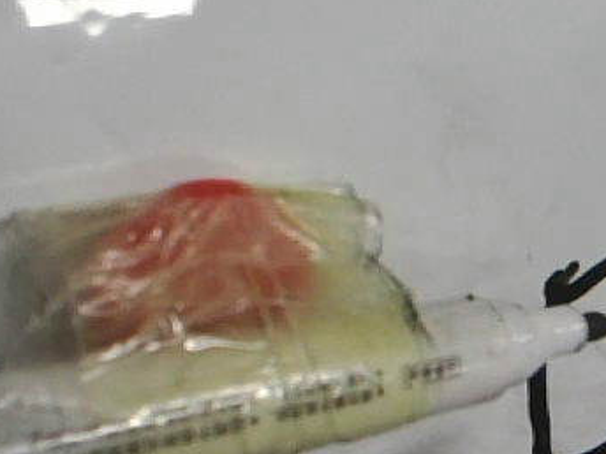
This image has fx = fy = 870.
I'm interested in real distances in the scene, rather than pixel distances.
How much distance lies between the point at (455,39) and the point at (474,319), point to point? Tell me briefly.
4.0 centimeters
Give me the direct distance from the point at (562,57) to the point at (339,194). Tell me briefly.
About 4.3 centimeters.
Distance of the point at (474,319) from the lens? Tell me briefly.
I'd say 11.7 centimeters.
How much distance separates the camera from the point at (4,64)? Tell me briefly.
The camera is 9.8 centimeters from the point at (4,64).
